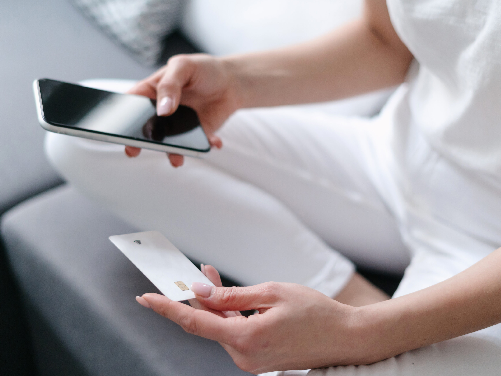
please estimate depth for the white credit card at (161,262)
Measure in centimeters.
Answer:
39 centimeters
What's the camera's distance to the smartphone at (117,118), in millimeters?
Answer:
498 millimeters
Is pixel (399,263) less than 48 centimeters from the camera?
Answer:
no
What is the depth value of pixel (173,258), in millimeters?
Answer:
400 millimeters
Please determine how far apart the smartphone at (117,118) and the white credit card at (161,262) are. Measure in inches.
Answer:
6 inches
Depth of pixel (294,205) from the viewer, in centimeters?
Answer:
65 centimeters
